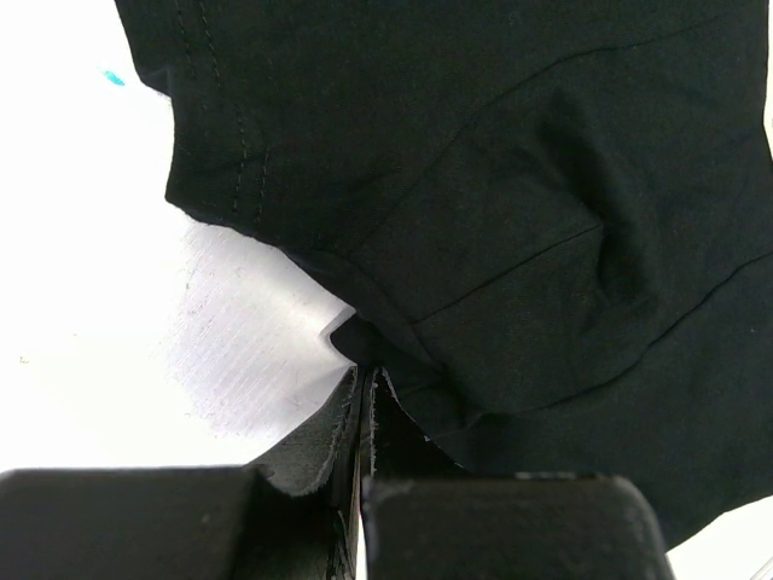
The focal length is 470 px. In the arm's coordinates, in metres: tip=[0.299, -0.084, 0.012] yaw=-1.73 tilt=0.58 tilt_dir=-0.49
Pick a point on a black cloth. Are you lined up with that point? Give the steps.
Black cloth: at (529, 184)
Spot straight below the gripper: (368, 371)
Error right in the picture ≈ 0.049 m
Error up in the picture ≈ 0.057 m
Picture right, in the arm's axes = (cos(yaw), sin(yaw)) = (cos(-1.73), sin(-1.73)) = (-0.159, -0.987)
Picture up, in the arm's axes = (-sin(yaw), cos(yaw)) = (0.987, -0.159)
Move = error right × picture right + error up × picture up = 0.049 × (-0.159, -0.987) + 0.057 × (0.987, -0.159) = (0.048, -0.057) m
Target = tip + move = (0.299, -0.084) + (0.048, -0.057) = (0.347, -0.141) m
Distance to move = √(0.048² + (-0.057)²) = 0.075 m
Lined up (within 0.02 m)? 0.075 ≥ 0.02, so no
